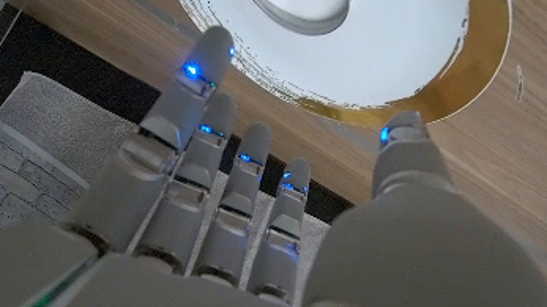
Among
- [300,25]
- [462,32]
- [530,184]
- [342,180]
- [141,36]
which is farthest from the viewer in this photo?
[342,180]

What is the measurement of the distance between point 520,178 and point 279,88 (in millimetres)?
257

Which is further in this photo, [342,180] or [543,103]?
[342,180]

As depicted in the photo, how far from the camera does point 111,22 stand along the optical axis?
468 mm

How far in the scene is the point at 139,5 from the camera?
39.6 centimetres

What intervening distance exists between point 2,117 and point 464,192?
1.931 feet

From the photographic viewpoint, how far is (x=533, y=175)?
1.084ft

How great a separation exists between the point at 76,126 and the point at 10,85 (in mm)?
124

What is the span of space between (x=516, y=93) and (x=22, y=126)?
56.7 cm

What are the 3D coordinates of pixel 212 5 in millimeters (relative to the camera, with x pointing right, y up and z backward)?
(-54, 119, -324)

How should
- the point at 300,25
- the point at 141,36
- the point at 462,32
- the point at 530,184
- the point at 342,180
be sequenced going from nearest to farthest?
the point at 462,32 → the point at 300,25 → the point at 530,184 → the point at 141,36 → the point at 342,180

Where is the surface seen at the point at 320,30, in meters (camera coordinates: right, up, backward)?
(0.038, 0.089, -0.290)

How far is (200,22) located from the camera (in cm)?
34.1

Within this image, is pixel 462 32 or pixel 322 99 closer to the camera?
pixel 462 32

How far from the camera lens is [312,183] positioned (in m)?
0.662

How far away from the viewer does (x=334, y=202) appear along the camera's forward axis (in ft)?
2.199

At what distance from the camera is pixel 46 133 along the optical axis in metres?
0.514

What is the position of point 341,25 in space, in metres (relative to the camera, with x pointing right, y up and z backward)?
(0.052, 0.089, -0.279)

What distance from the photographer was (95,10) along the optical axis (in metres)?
0.456

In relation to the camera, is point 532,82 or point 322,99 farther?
point 322,99

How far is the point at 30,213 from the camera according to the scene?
19.77 inches

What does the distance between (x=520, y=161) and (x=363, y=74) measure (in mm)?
165

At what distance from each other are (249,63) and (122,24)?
0.196 metres
